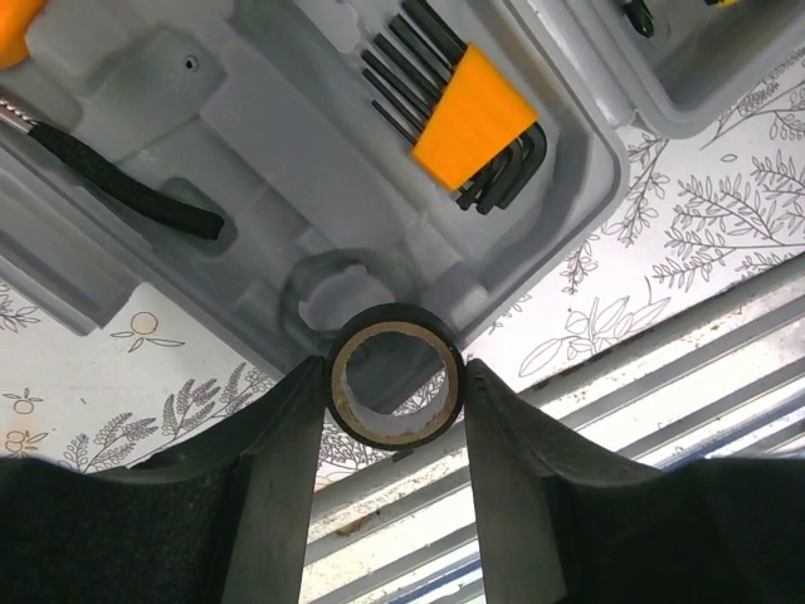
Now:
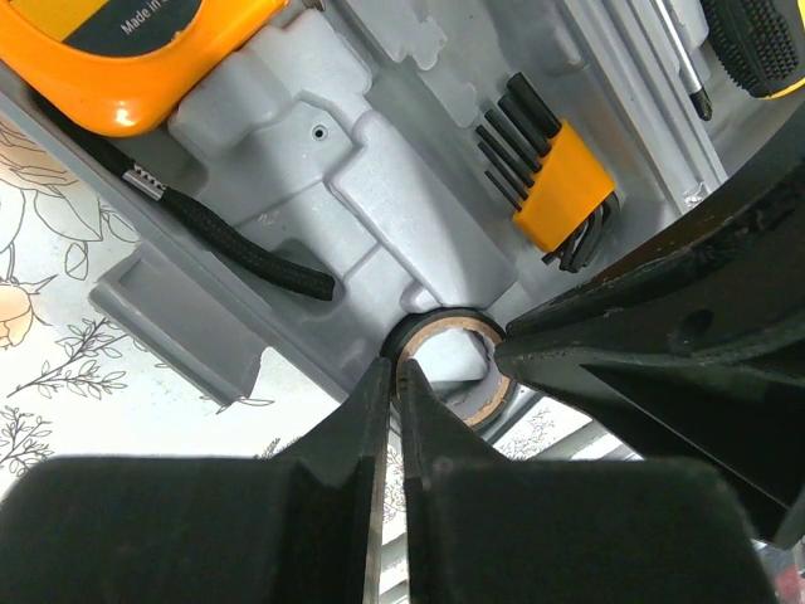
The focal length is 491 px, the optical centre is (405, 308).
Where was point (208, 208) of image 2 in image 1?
[85, 144]
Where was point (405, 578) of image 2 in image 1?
[340, 527]
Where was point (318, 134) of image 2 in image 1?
[189, 65]
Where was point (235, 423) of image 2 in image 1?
[150, 362]
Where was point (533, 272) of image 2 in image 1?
[450, 216]
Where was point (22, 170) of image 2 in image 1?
out of view
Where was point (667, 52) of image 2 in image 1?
out of view
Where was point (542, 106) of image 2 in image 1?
[442, 27]
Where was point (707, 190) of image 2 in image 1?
[643, 119]
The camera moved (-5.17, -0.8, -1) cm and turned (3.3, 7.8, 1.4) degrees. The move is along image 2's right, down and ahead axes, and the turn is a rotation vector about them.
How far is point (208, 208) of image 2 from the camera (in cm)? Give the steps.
Same point in image 1: (85, 144)
Lens distortion: small
Without the rotation = (85, 144) rotated by (-3.3, -7.8, -1.4) degrees = (-17, 169)
Parallax in x = -17 - 208 = -225 px
Pixels from centre = -17 - 405 = -422 px
Depth = (focal length * move right - pixels from centre * move ahead) / parallax = (491 * (-5.17) - (-422) * (-1)) / (-225) = (-2538.47 - 422) / (-225) = -2960.47 / (-225) = 13.2 cm
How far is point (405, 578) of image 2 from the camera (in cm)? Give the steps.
Same point in image 1: (340, 527)
Lens distortion: small
Without the rotation = (340, 527) rotated by (-3.3, -7.8, -1.4) degrees = (273, 571)
Parallax in x = 273 - 405 = -132 px
Pixels from centre = 273 - 405 = -132 px
Depth = (focal length * move right - pixels from centre * move ahead) / parallax = (491 * (-5.17) - (-132) * (-1)) / (-132) = (-2538.47 - 132) / (-132) = -2670.47 / (-132) = 20.2 cm
